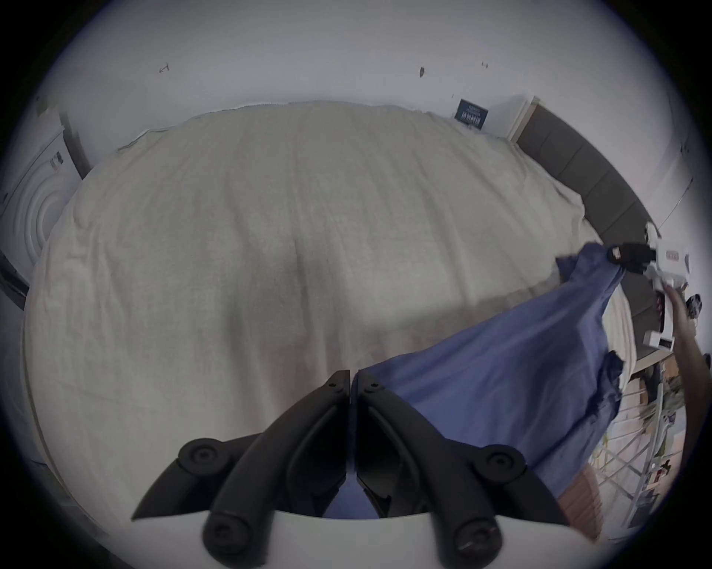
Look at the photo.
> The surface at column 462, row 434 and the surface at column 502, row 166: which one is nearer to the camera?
surface at column 462, row 434
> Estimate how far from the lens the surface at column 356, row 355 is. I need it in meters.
0.175
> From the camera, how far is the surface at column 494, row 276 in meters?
0.246
